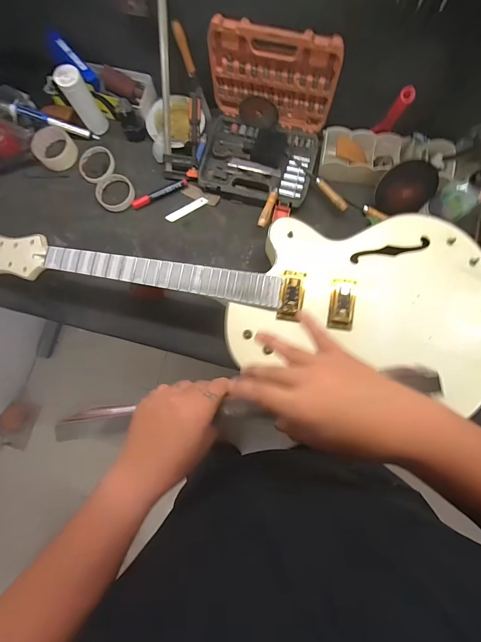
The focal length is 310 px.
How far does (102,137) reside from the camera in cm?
75.1

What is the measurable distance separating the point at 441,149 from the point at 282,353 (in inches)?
24.48

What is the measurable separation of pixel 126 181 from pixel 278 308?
481mm

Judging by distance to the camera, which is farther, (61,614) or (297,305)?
(297,305)

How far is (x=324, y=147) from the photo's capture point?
2.234 ft

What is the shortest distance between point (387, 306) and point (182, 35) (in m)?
0.654

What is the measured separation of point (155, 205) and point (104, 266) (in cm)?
21.9

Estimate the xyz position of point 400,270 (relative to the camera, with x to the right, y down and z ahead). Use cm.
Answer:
(29.7, -9.3, 57.7)

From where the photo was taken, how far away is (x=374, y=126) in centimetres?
72.3

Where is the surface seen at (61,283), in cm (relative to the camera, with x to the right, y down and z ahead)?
(-40.4, -8.5, 70.1)

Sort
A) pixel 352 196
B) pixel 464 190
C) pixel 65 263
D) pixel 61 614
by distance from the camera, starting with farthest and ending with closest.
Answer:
1. pixel 352 196
2. pixel 65 263
3. pixel 464 190
4. pixel 61 614

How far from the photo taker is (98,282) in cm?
69.1

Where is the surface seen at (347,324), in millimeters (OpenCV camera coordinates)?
(192, 6, 556)

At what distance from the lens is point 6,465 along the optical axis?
135.9 centimetres

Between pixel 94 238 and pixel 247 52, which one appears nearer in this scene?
pixel 247 52

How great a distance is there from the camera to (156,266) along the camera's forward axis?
590 millimetres

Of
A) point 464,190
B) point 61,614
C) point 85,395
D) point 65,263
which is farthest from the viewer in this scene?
point 85,395

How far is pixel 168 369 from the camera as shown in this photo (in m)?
1.234

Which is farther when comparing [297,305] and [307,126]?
[307,126]

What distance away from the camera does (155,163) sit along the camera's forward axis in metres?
0.752

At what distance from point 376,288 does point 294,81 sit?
44.0 cm

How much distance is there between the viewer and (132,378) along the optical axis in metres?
1.134

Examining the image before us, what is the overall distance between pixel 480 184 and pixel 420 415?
1.481 feet
